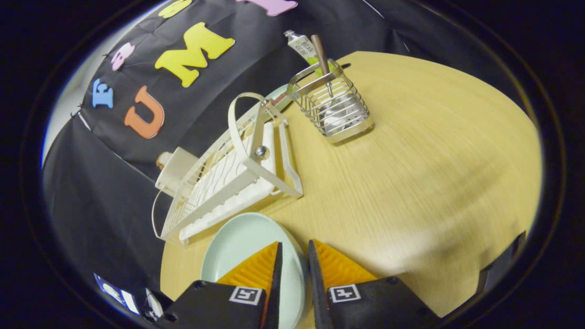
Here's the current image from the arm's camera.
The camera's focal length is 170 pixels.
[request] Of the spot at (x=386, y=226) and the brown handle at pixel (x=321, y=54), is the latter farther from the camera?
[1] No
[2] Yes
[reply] [2] Yes
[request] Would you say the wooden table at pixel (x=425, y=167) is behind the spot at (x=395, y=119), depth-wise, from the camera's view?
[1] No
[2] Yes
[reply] [1] No
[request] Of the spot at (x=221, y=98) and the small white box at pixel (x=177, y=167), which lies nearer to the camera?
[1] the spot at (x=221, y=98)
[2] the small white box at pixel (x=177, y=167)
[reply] [2] the small white box at pixel (x=177, y=167)
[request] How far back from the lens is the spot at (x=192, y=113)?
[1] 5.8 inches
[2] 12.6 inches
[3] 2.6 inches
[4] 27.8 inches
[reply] [4] 27.8 inches
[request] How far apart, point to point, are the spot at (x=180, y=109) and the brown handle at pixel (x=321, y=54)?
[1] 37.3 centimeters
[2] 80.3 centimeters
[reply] [2] 80.3 centimeters
